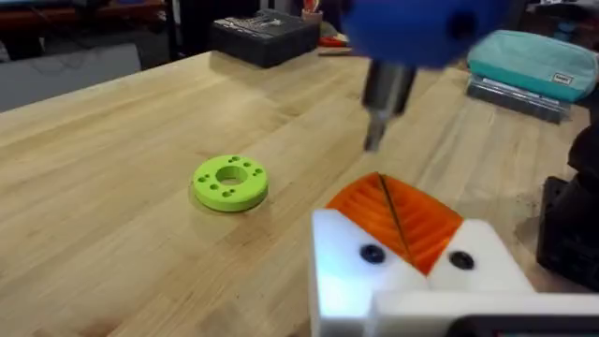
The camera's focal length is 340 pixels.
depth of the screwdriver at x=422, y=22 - 7 centimeters.
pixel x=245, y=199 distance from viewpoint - 38 centimeters.
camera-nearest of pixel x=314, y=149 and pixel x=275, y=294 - Pixel x=275, y=294.
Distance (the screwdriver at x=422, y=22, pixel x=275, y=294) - 29 centimeters.
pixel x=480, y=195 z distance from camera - 47 centimeters.
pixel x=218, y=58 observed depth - 75 centimeters.
